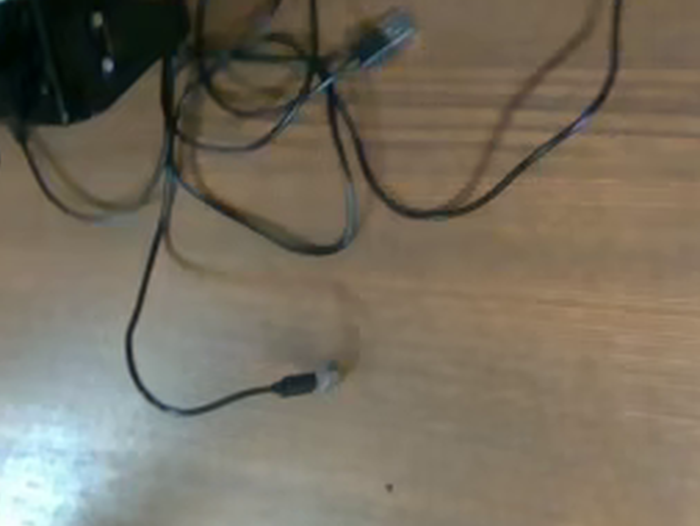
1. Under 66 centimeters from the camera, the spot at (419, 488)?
Yes.
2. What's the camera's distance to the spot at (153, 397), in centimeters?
50.5 centimeters.
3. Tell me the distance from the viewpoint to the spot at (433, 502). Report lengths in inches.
17.2 inches.
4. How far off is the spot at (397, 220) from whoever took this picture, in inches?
17.0 inches.
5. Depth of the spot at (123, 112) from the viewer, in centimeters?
49.9 centimeters.
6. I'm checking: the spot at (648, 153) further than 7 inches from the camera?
Yes.
